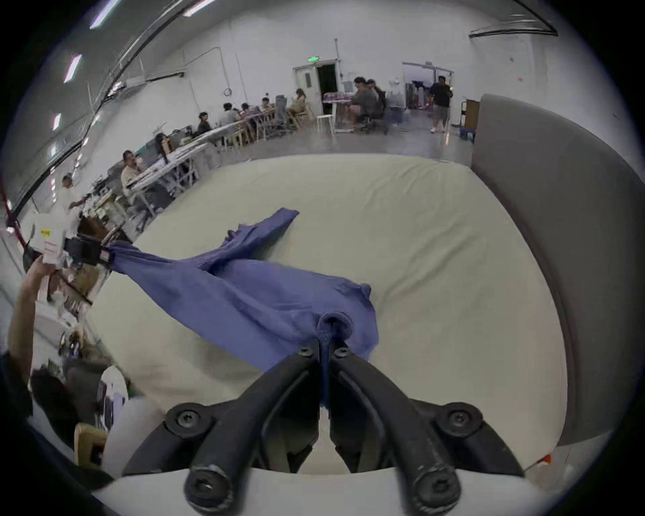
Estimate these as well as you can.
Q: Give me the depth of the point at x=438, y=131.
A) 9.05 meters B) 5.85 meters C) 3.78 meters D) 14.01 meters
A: C)
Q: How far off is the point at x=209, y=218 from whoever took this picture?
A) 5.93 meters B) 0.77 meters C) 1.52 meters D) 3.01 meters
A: B)
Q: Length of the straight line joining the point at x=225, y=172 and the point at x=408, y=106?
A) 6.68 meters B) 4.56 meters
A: A)
